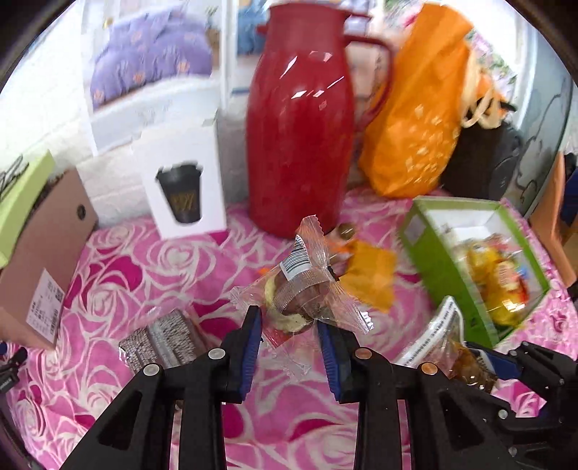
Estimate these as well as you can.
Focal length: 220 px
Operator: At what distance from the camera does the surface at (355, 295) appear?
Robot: 8.9 in.
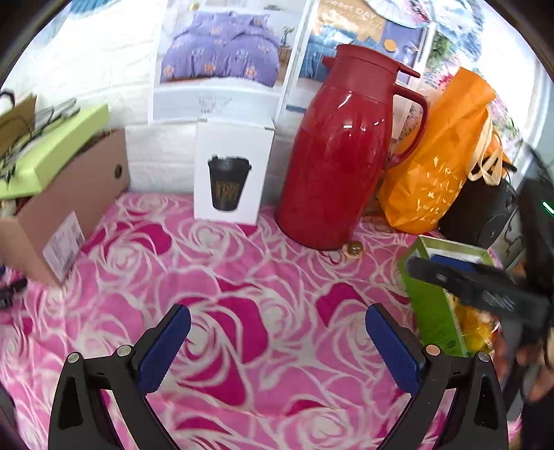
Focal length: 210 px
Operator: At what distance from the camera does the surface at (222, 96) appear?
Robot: 10.2 in.
